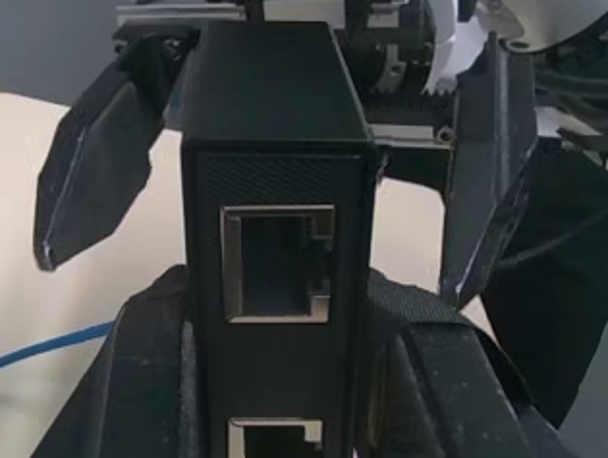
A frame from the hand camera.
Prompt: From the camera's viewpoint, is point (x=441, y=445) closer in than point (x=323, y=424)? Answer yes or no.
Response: Yes.

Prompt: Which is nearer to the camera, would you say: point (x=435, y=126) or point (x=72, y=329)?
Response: In the depth comparison of point (x=435, y=126) and point (x=72, y=329), the closer one is point (x=435, y=126).

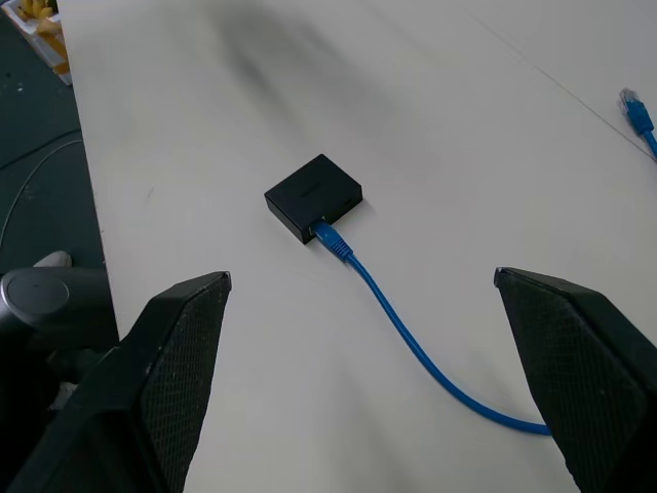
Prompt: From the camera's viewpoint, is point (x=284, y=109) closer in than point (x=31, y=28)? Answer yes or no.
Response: Yes.

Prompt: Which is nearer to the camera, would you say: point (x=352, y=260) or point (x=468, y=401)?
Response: In the depth comparison of point (x=352, y=260) and point (x=468, y=401), the closer one is point (x=468, y=401).

